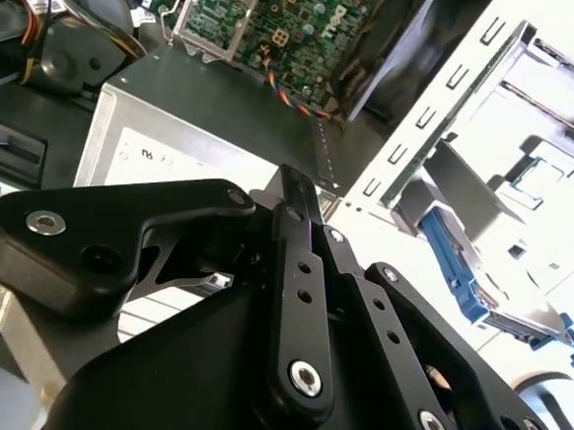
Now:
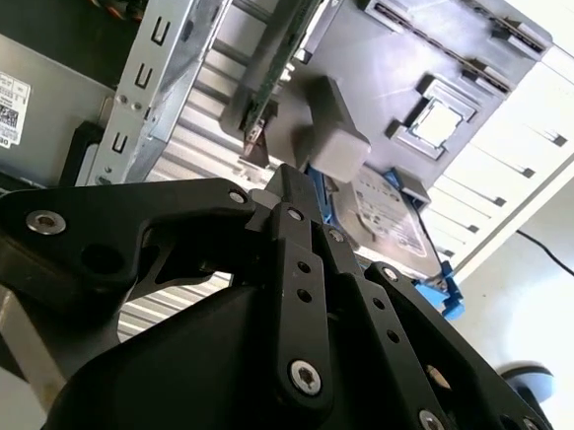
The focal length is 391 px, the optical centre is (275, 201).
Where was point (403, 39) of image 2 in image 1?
[518, 110]
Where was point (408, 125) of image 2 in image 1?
[511, 180]
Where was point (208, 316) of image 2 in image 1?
on the gripper
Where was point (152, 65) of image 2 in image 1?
[381, 179]
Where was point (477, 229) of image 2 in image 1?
[560, 267]
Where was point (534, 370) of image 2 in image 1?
[559, 377]
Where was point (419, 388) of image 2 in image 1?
on the gripper
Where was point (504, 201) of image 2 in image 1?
out of view
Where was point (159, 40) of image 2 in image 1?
[393, 161]
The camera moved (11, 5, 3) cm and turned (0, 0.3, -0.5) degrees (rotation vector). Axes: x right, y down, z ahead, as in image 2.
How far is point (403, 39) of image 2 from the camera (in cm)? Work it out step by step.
In image 1: (518, 110)
Lens distortion: small
Corrected for the turn = (518, 110) rotated by (0, -0.3, 0.5) degrees = (516, 112)
Shift in x = 516 - 403 = 113 px
Pixels from centre = 516 - 275 = 241 px
Depth = (focal length · move right - pixels from centre · move ahead) / shift = (391 · 11 - 241 · 3) / 113 = (4301 - 723) / 113 = 3578 / 113 = 31.7 cm
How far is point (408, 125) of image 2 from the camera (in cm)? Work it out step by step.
In image 1: (511, 180)
Lens distortion: small
Corrected for the turn = (511, 180) rotated by (0, -0.3, 0.5) degrees = (508, 182)
Shift in x = 508 - 408 = 100 px
Pixels from centre = 508 - 275 = 233 px
Depth = (focal length · move right - pixels from centre · move ahead) / shift = (391 · 11 - 233 · 3) / 100 = (4301 - 699) / 100 = 3602 / 100 = 36.0 cm
